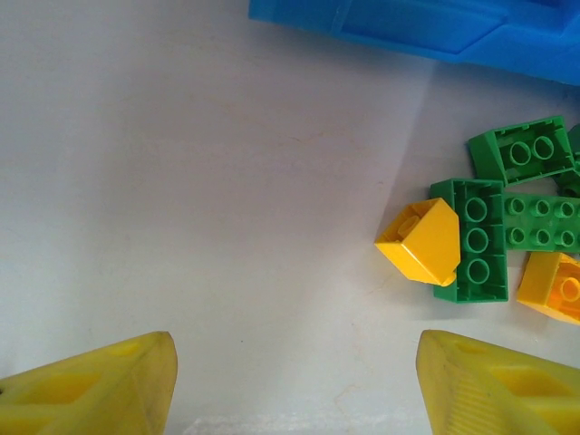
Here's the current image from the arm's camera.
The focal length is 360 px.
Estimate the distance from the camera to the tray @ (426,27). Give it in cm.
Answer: 16.9 cm.
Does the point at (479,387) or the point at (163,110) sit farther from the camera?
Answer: The point at (163,110).
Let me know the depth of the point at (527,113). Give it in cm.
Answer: 22.3 cm.
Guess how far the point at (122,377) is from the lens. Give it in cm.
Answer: 6.9 cm.
